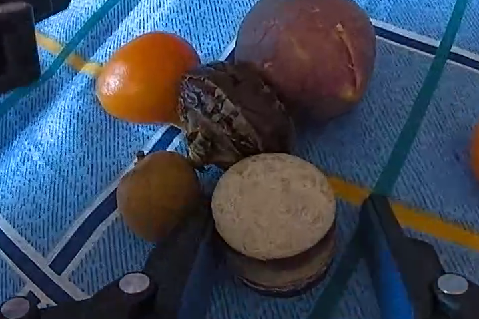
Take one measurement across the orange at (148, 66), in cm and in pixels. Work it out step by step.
Real span ~ 3.5 cm
Opposite edges: (129, 123), (161, 31)
Span in pixels = sqrt((161 - 129)**2 + (123 - 31)**2) = 97 px
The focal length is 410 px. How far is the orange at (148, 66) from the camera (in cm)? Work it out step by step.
Depth = focal length * real span / span in pixels = 410 * 3.5 / 97 = 14.8 cm
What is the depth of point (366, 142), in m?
0.144
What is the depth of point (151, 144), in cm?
14.5
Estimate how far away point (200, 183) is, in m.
0.124
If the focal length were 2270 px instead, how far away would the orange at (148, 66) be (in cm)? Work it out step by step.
Depth = focal length * real span / span in pixels = 2270 * 3.5 / 97 = 81.9 cm
